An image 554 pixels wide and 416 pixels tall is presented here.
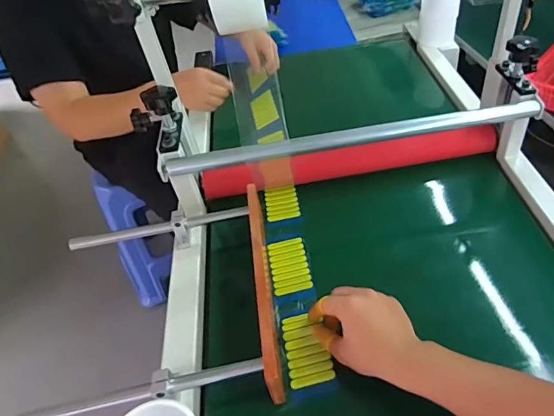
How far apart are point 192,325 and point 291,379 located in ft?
0.481

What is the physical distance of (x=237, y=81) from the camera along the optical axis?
989 mm

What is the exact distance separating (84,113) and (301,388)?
0.749 metres

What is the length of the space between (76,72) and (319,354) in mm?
773

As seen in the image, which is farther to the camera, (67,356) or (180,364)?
(67,356)

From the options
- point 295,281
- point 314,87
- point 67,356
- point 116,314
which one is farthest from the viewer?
point 116,314

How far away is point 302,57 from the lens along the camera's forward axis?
1.203 meters

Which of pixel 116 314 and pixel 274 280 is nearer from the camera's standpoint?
pixel 274 280

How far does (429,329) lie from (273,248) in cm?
27.6

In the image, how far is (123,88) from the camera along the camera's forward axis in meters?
1.019

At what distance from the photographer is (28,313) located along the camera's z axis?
2.278 meters

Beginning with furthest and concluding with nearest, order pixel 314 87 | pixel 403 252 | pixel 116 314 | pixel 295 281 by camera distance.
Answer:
pixel 116 314 > pixel 314 87 > pixel 403 252 > pixel 295 281

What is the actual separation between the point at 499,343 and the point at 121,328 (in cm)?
219.4

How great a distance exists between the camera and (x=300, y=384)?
501 mm

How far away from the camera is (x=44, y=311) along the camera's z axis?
2.334 meters

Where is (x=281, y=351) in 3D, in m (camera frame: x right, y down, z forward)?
(0.009, 0.175, 0.535)

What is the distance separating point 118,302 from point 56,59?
1859 mm

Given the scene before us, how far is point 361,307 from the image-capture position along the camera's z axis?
468 mm

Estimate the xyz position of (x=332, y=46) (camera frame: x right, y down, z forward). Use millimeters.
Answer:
(161, -449, 1176)

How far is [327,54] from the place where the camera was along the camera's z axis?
3.913ft

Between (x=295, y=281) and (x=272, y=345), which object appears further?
(x=295, y=281)

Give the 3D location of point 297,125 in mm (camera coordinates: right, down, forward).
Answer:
(72, -248, 1303)

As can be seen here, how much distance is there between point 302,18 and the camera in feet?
4.234
